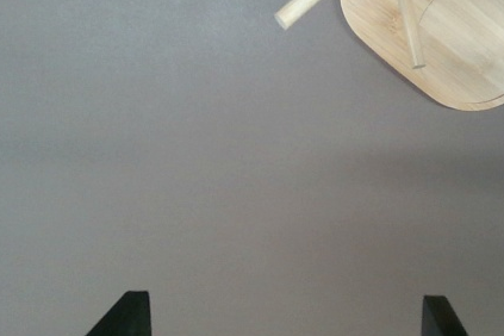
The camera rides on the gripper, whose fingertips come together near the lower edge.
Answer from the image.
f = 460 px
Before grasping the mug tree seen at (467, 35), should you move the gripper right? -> Yes
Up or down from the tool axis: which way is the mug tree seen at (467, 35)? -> Up
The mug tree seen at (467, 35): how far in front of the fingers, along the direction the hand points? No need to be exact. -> 30 centimeters
